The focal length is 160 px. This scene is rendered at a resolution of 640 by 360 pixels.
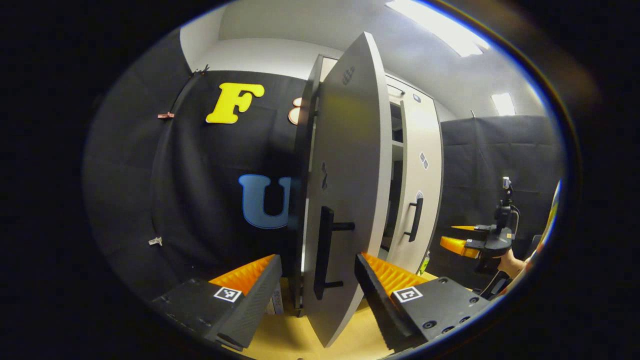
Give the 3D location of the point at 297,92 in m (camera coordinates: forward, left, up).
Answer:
(0.806, 0.135, 0.622)

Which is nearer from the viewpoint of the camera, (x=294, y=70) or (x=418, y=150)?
(x=418, y=150)

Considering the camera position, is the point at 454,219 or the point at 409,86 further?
the point at 454,219

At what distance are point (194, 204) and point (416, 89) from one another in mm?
1172

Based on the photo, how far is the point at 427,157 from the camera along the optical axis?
46.7cm

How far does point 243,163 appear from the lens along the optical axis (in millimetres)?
700

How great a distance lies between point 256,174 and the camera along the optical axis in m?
0.728

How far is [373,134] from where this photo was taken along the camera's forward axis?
0.140 meters

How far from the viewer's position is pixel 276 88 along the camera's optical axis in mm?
754

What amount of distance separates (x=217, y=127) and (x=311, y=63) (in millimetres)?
890

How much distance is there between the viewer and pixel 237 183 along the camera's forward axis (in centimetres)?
69.0

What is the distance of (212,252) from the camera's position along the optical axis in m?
0.623

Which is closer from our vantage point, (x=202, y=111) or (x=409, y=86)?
(x=409, y=86)

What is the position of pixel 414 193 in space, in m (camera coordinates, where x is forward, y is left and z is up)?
(0.452, -0.305, -0.035)

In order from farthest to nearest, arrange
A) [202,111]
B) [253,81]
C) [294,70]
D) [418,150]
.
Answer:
1. [294,70]
2. [253,81]
3. [202,111]
4. [418,150]

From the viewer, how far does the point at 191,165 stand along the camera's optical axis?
23.08 inches

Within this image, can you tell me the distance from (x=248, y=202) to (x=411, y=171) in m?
0.707

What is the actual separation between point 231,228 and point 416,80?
2.816 m

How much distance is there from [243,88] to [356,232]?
96.2 centimetres

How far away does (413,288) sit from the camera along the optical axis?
63mm

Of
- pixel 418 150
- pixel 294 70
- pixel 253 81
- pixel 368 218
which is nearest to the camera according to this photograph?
pixel 368 218

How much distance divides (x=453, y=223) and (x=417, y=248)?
0.825 meters

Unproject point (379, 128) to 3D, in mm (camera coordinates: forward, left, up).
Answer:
(130, -54, 57)
